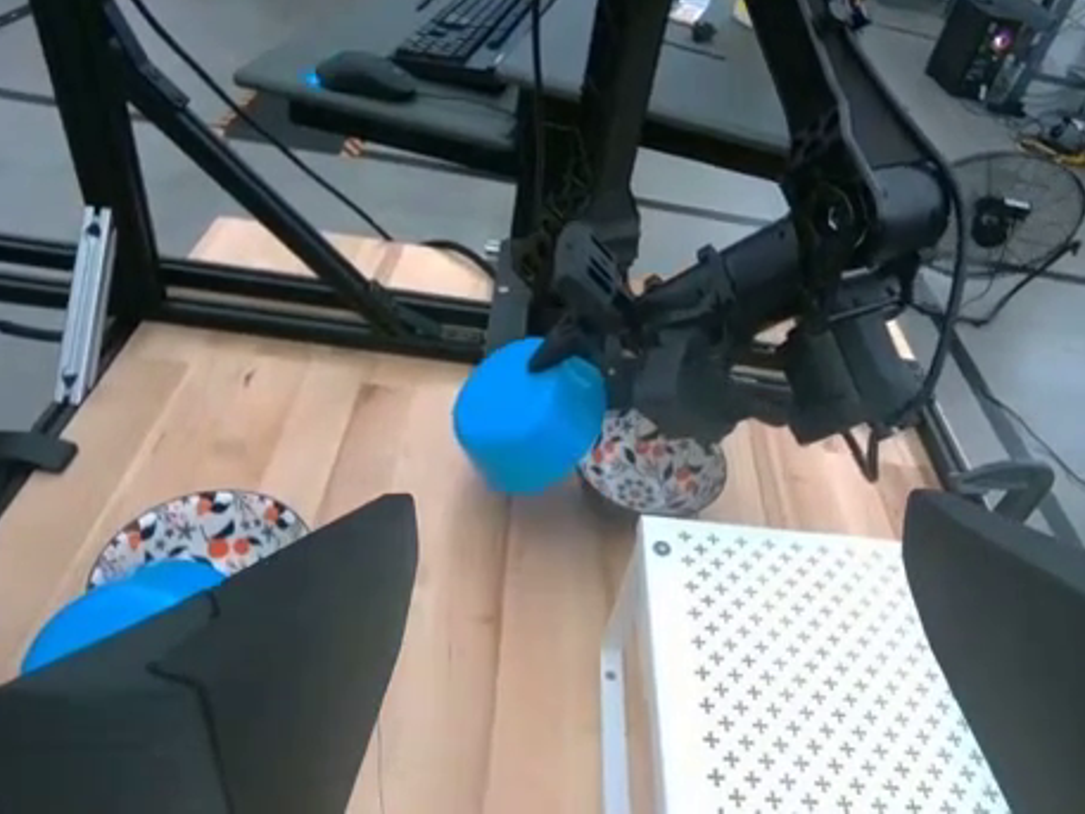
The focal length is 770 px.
Side to side, the width of the blue mini bowl at (530, 414) is about 10 centimeters.
